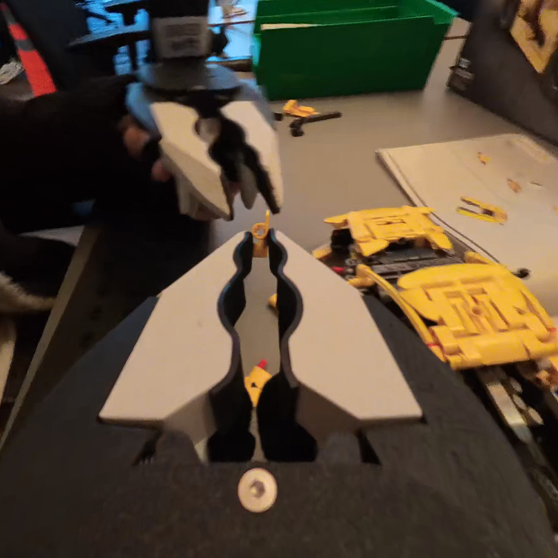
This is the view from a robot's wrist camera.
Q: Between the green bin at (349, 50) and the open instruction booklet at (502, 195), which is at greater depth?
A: The green bin.
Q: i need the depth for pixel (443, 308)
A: 18.3 cm.
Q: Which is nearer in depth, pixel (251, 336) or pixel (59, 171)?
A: Pixel (251, 336).
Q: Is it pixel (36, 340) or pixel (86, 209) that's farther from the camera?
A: Pixel (86, 209).
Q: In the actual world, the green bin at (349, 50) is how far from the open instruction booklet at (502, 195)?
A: 31.3 cm.
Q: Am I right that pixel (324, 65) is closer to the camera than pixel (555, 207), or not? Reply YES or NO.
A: NO.
